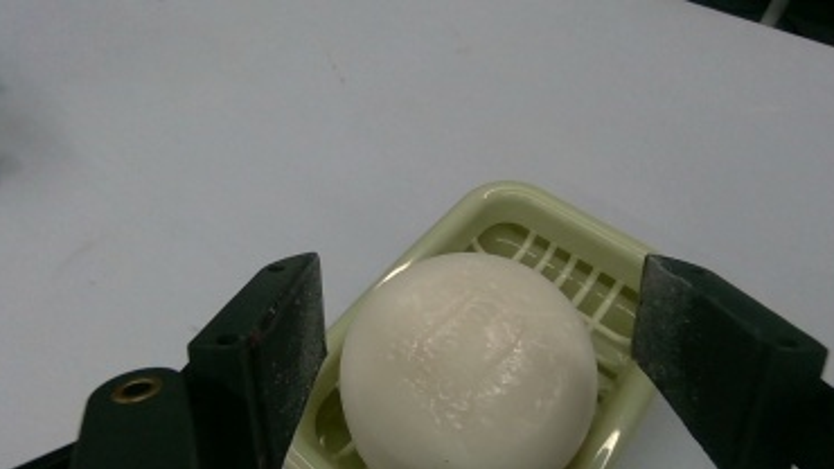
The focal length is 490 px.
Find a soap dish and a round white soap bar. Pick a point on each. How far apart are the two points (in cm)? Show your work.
Soap dish: at (510, 222), depth ≈ 18.3 cm
Round white soap bar: at (469, 377), depth ≈ 11.7 cm
Offset across the image ≈ 4.8 cm
Depth offset = 18.3 - 11.7 = 6.6 cm
Total distance = √(offset across the image² + depth offset²) = √(4.8² + 6.6²) = 8.2 cm
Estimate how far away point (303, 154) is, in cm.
23.6
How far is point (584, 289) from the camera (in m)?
0.170
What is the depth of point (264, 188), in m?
0.225
